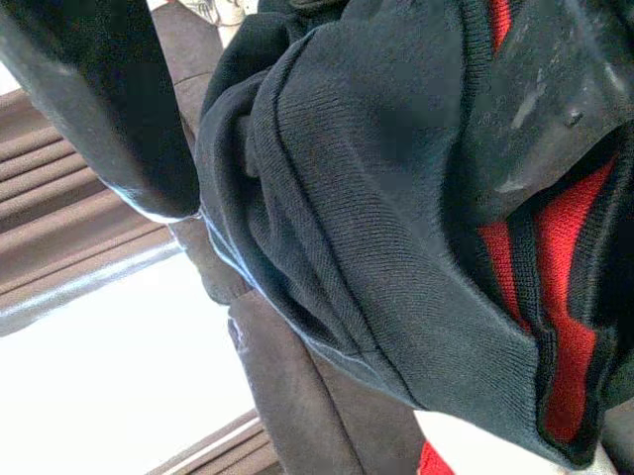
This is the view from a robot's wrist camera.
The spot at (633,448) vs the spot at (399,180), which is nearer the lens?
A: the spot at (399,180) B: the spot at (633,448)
A
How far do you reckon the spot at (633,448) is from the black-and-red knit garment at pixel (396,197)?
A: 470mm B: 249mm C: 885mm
A
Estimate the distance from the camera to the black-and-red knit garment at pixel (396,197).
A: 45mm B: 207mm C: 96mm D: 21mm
C
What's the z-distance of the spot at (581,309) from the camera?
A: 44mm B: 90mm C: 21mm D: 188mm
B
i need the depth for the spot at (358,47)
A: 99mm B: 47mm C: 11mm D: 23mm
A
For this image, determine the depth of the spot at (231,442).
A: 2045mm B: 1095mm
B
